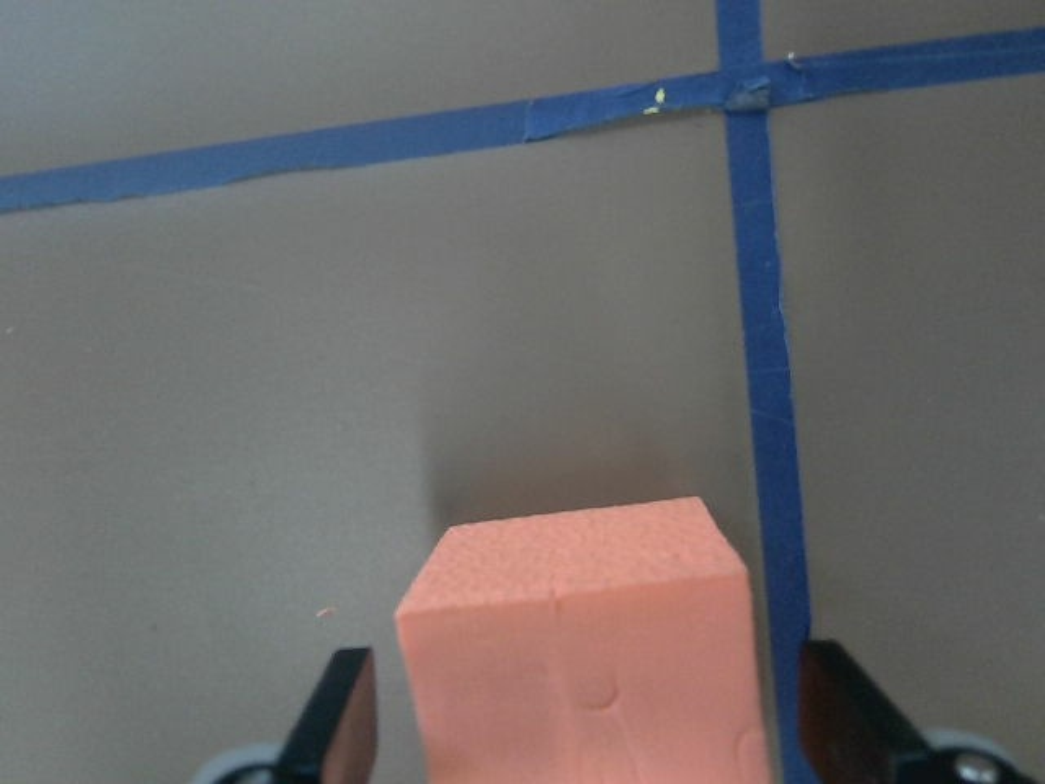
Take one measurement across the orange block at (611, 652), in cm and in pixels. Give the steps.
True size ≈ 5.5 cm
Edge pixels: (409, 674), (753, 637)
Apparent size = √((753 − 409)² + (674 − 637)²) = 346 px
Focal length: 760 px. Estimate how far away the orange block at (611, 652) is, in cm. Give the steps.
Distance from the camera = focal length × true size / apparent size = 760 × 5.5 / 346 = 12.1 cm
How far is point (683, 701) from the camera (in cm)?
11.9
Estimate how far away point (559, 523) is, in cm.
16.8
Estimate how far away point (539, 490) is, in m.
0.182
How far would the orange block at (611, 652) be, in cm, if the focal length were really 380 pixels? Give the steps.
Distance from the camera = focal length × true size / apparent size = 380 × 5.5 / 346 = 6.0 cm
